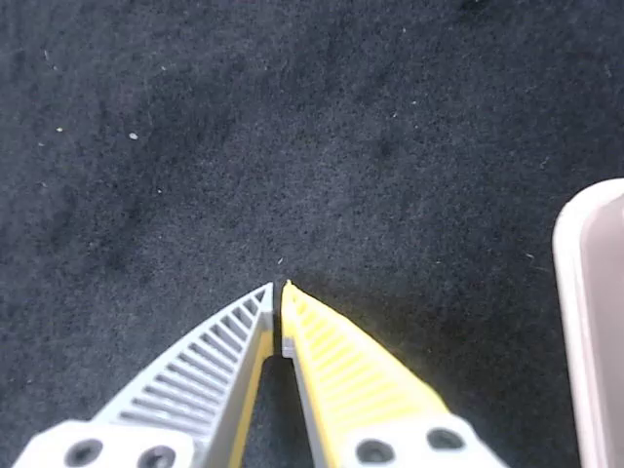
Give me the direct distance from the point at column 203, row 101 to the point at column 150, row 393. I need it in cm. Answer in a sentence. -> It's about 9.3 cm.
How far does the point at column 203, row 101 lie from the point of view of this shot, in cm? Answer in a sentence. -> The camera is 14.4 cm from the point at column 203, row 101.
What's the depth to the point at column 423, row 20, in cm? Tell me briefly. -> 14.1 cm from the camera.
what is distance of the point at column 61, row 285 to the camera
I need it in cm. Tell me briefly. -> Roughly 14.3 cm from the viewpoint.
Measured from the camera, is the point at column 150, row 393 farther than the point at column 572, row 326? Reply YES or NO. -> NO.
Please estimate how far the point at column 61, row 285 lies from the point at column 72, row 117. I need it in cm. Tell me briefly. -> ~5.5 cm
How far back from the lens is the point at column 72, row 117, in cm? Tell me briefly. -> Close to 14.8 cm.
